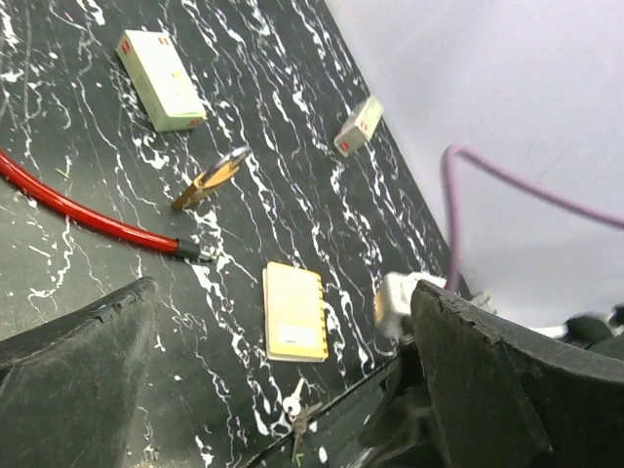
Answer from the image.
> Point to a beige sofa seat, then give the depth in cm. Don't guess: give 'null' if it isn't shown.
null
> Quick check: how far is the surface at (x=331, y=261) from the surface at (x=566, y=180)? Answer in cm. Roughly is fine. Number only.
42
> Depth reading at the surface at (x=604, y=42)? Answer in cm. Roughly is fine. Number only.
64
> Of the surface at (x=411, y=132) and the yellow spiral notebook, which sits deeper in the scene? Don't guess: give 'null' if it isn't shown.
surface at (x=411, y=132)
